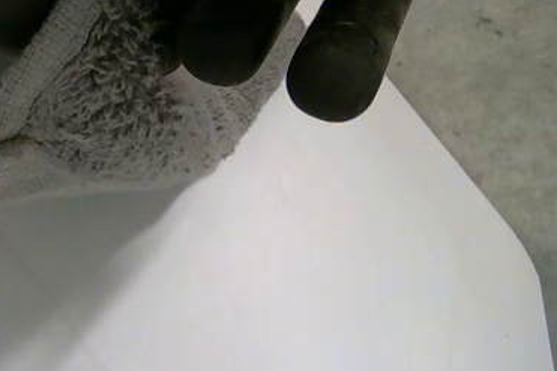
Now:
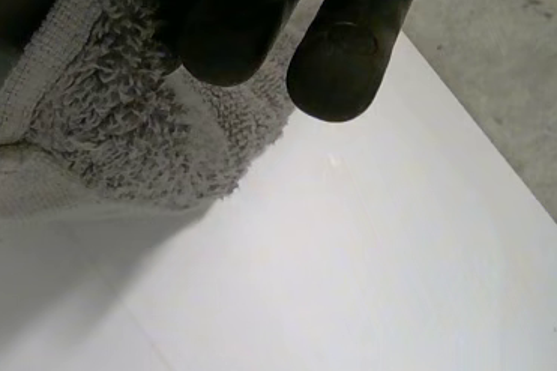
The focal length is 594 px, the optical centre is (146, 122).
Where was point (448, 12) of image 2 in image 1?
[406, 30]
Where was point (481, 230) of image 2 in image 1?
[435, 242]
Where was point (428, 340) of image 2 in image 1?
[376, 350]
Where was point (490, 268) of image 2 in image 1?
[442, 278]
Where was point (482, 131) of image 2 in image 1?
[442, 144]
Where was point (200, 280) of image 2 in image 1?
[149, 302]
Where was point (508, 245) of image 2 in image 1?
[462, 255]
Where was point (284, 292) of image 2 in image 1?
[232, 310]
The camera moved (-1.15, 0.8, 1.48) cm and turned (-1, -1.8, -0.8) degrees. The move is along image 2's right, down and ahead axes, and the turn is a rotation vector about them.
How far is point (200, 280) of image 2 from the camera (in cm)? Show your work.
Same point in image 1: (149, 302)
Lens distortion: small
Corrected for the turn = (149, 302) rotated by (1, 1.8, 0.8) degrees = (165, 291)
Disparity in x = 165 - 200 = -35 px
Pixels from centre = 165 - 146 = 19 px
Depth = (focal length · move right - pixels from centre · move ahead) / disparity = (594 · (-1.15) - 19 · 1.48) / (-35) = (-683.1 - 28.12) / (-35) = -711.22 / (-35) = 20.3 cm
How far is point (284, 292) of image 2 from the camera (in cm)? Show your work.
Same point in image 1: (232, 310)
Lens distortion: small
Corrected for the turn = (232, 310) rotated by (1, 1.8, 0.8) degrees = (248, 301)
Disparity in x = 248 - 284 = -36 px
Pixels from centre = 248 - 146 = 102 px
Depth = (focal length · move right - pixels from centre · move ahead) / disparity = (594 · (-1.15) - 102 · 1.48) / (-36) = (-683.1 - 150.96) / (-36) = -834.06 / (-36) = 23.2 cm
